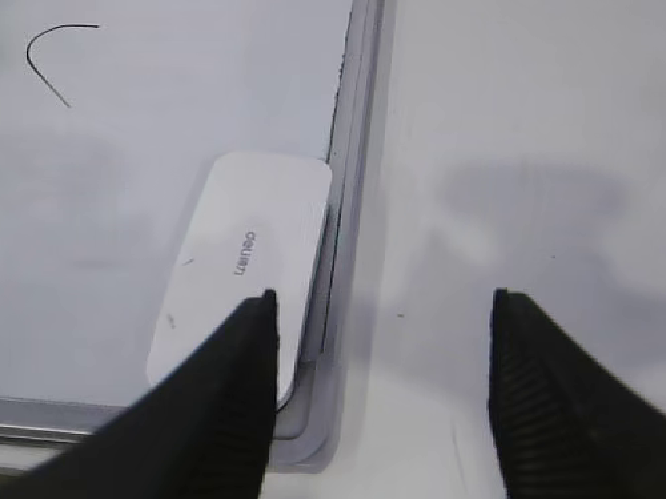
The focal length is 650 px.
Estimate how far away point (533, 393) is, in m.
0.10
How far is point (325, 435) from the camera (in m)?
0.28
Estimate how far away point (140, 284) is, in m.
0.32
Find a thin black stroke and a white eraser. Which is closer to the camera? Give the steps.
Thin black stroke: pixel (28, 53), depth: about 41.0 cm
White eraser: pixel (256, 226), depth: about 30.2 cm
Comparison: 30.2 < 41.0
Closer: white eraser
